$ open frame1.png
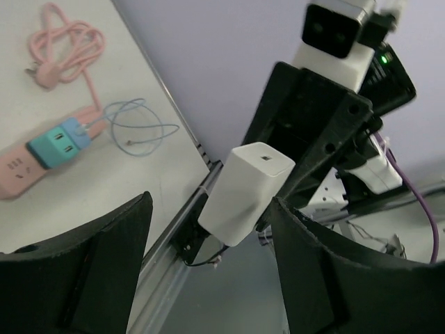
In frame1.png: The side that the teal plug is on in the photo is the left.
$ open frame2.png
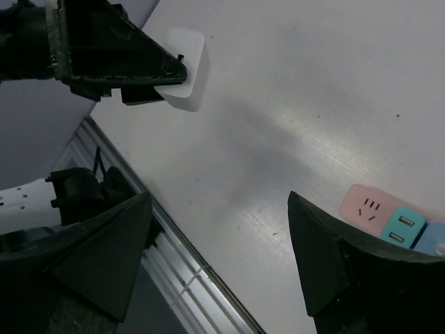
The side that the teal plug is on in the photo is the right.
